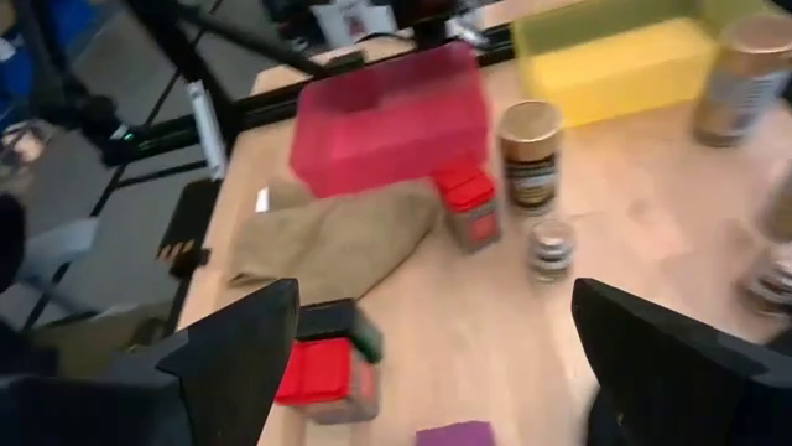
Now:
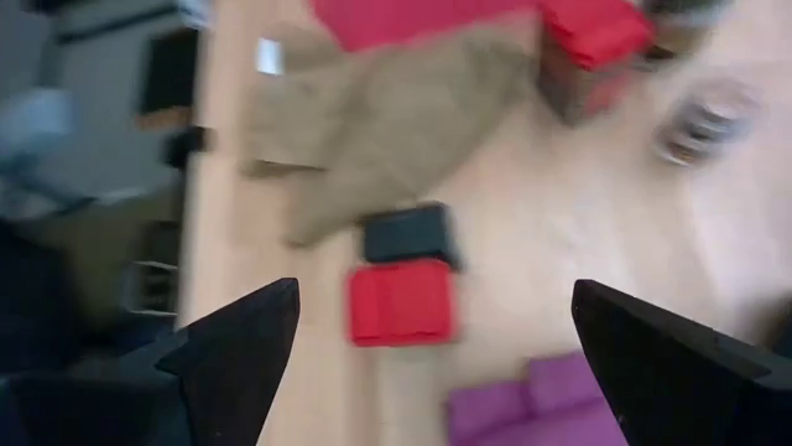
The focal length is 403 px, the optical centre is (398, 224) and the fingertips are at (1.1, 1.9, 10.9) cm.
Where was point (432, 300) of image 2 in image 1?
[337, 367]
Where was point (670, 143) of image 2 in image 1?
[532, 264]
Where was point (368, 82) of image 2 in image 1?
[326, 217]
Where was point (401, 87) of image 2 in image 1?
[346, 221]
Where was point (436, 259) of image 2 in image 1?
[344, 339]
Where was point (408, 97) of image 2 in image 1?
[351, 228]
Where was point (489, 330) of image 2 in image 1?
[397, 410]
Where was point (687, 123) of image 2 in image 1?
[534, 249]
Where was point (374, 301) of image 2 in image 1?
[295, 369]
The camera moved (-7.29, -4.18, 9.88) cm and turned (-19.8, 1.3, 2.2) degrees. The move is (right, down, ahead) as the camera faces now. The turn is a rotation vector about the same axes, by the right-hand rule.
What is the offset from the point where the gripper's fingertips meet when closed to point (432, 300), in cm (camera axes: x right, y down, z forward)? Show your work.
Match in image 1: (337, 367)
Lens distortion: small
Corrected for the turn = (337, 367) rotated by (19.8, -1.3, -2.2) degrees = (334, 225)
Parallax in x = 334 - 432 = -98 px
Pixels from centre = 334 - 398 = -64 px
Depth = (focal length * move right - pixels from centre * move ahead) / parallax = (403 * (-7.29) - (-64) * 9.88) / (-98) = (-2937.87 - (-632.32)) / (-98) = -2305.55 / (-98) = 23.5 cm
Right of the camera = (x - centre x) * depth / focal length = (432 - 398) * 23.5 / 403 = 2.0 cm
Down from the camera = (y - centre y) * depth / focal length = (300 - 224) * 23.5 / 403 = 4.4 cm
Offset = (right, down, depth) - fingertips = (2.0, 4.4, 23.5) - (1.1, 1.9, 10.9) = (0.9, 2.5, 12.6) cm
If I closed now, would that point be between the fingertips? no
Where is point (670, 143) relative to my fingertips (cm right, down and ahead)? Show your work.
Match in image 1: (532, 264)
Lens distortion: small
Corrected for the turn = (532, 264) rotated by (19.8, -1.3, -2.2) degrees = (524, 118)
Parallax in x = 524 - 670 = -146 px
Pixels from centre = 524 - 398 = 126 px
Depth = (focal length * move right - pixels from centre * move ahead) / parallax = (403 * (-7.29) - 126 * 9.88) / (-146) = (-2937.87 - 1244.88) / (-146) = -4182.75 / (-146) = 28.6 cm
Right of the camera ~ 19.5 cm
Down from the camera ~ -5.9 cm
Offset = (right, down, depth) - fingertips = (19.5, -5.9, 28.6) - (1.1, 1.9, 10.9) = (18.4, -7.8, 17.7) cm
If I closed now, would that point be between the fingertips? no
